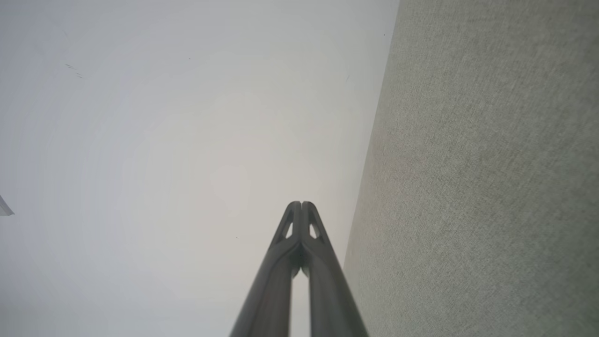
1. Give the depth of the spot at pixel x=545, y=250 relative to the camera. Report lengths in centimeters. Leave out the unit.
11.0
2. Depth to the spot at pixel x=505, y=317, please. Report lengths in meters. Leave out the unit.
0.135
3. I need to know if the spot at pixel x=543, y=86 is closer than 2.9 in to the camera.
Nope
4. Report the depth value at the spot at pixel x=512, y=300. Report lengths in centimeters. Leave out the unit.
13.0
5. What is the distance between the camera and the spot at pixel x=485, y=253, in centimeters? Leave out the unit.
14.8
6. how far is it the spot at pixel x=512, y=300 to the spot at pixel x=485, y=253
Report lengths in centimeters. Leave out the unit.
2.9
